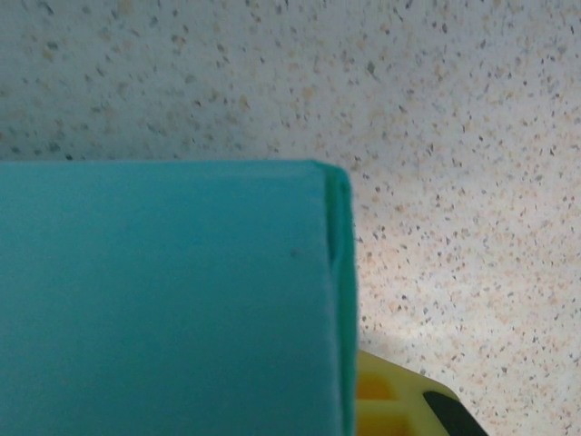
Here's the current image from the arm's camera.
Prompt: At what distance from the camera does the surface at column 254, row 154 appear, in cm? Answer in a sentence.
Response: From the viewpoint of this photo, the surface at column 254, row 154 is 13.3 centimetres away.

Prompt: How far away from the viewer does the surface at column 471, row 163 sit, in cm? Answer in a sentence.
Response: Judging by eye, the surface at column 471, row 163 is 15.6 centimetres from the camera.

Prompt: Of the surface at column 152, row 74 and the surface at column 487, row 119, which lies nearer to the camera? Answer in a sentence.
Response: Comparing the surface at column 152, row 74 with the surface at column 487, row 119, the nearer to the camera is the surface at column 152, row 74.

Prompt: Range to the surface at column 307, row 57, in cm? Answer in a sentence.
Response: The z-distance from the camera to the surface at column 307, row 57 is 13.0 centimetres.

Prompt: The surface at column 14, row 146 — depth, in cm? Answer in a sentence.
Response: Seen from the camera, the surface at column 14, row 146 lies at a depth of 11.5 centimetres.

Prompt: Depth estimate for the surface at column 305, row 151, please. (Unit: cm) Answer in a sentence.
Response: Seen from the camera, the surface at column 305, row 151 lies at a depth of 13.7 centimetres.

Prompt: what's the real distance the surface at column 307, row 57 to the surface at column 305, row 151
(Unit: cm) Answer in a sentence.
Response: The distance separating the surface at column 307, row 57 and the surface at column 305, row 151 is roughly 3.4 centimetres.

